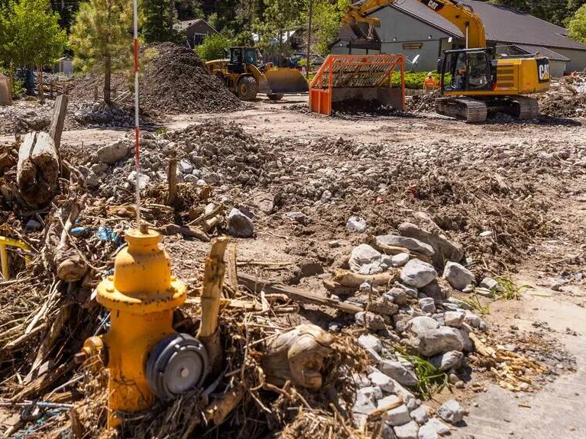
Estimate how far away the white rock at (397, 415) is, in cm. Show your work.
Edge pixels: (385, 420), (409, 410)
Physical span ≈ 17.9 cm
Span in the image = √((409 - 385)² + (420 - 410)²) = 26 px
Focal length ≈ 570 px
Distance = focal length · physical span / span in the image = 570 · 17.9 / 26 = 392.4 cm
